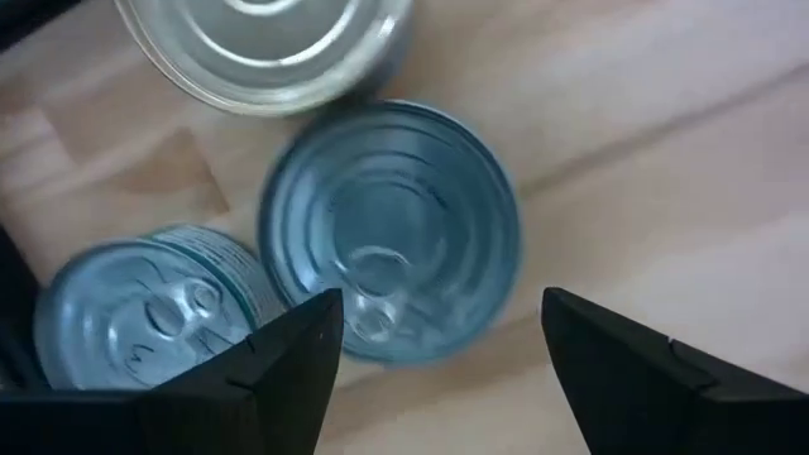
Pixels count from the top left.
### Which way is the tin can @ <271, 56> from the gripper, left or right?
Left.

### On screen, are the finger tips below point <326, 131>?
Yes.

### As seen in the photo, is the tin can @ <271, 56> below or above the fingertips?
Above.

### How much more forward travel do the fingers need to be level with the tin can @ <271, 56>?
2.8 centimetres.

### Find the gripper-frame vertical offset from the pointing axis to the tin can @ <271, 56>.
Up 6.3 centimetres.

